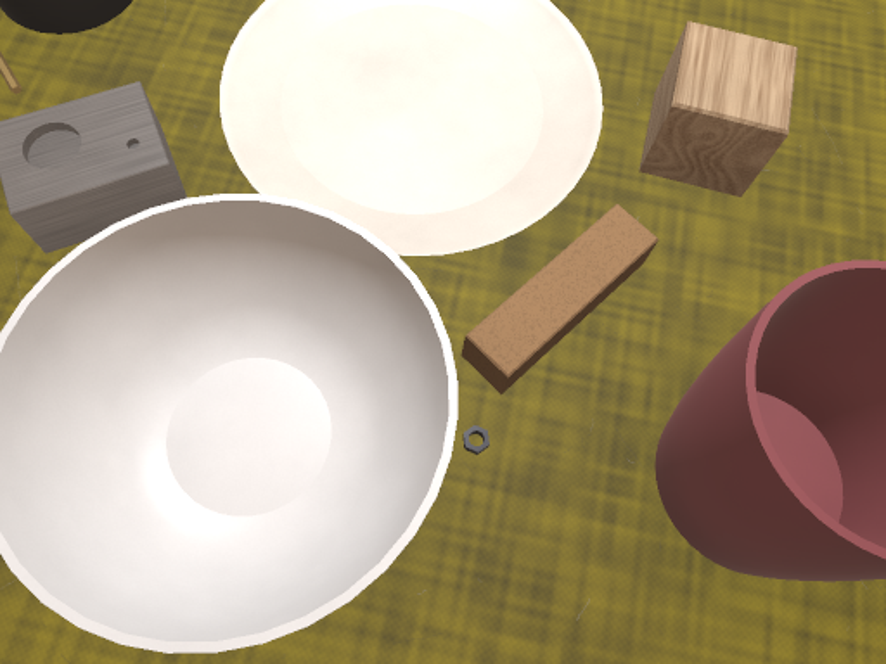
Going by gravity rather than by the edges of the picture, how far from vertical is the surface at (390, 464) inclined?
42°.
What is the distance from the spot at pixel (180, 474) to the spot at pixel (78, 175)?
12.7 centimeters.
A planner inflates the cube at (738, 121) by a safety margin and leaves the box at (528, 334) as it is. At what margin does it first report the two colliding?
3.7 centimeters.
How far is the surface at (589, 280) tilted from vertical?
90°.
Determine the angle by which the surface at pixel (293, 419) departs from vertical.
90°.
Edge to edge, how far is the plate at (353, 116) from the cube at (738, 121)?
2.3 centimeters.
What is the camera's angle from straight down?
23°.
